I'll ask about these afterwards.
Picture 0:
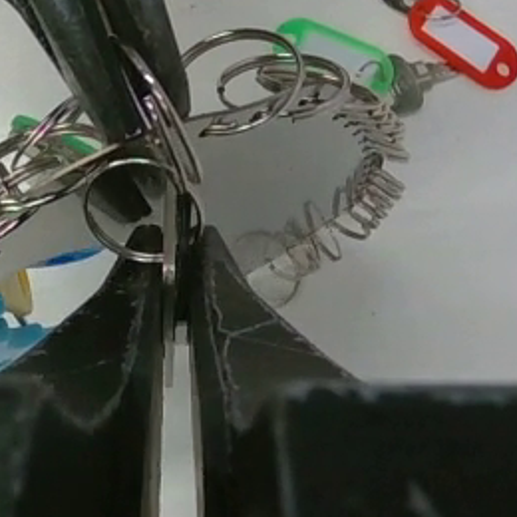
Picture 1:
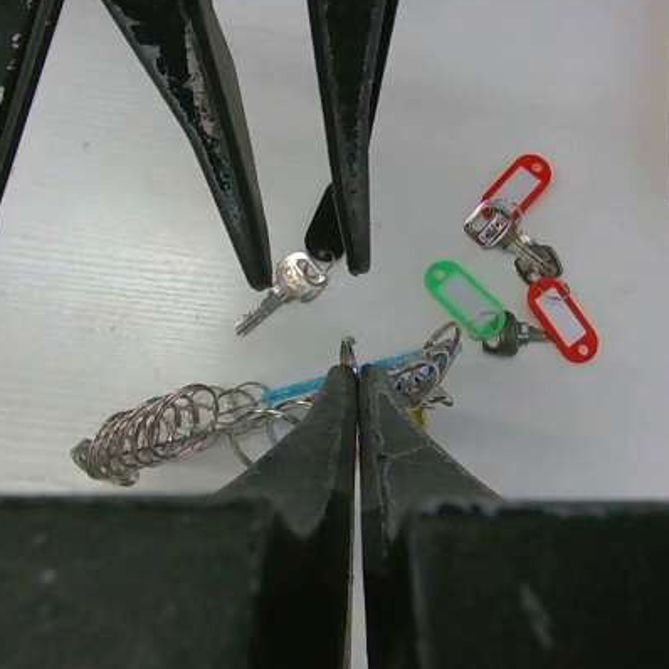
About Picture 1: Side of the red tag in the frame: right.
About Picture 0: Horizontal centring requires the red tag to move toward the left.
